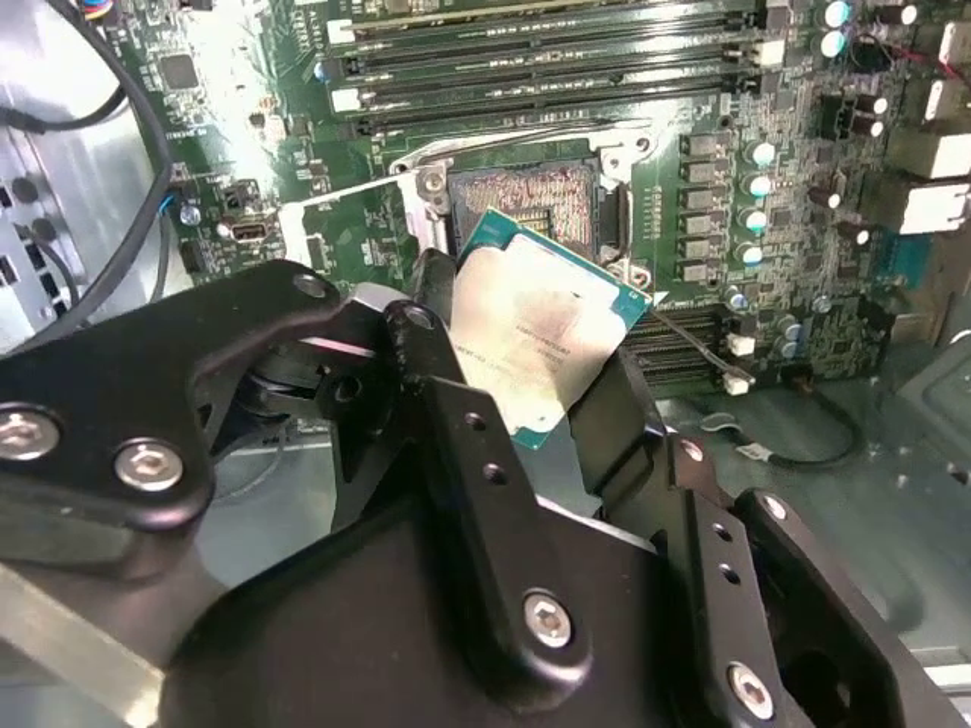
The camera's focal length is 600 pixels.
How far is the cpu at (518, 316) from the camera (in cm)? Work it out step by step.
Actual size ≈ 4.3 cm
Edge pixels: (459, 269), (594, 377)
Apparent size = √((594 - 459)² + (377 - 269)²) = 173 px
Distance = focal length · actual size / apparent size = 600 · 4.3 / 173 = 14.9 cm
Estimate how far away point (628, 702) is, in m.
0.066
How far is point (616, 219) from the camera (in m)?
0.247
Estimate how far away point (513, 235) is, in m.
0.133
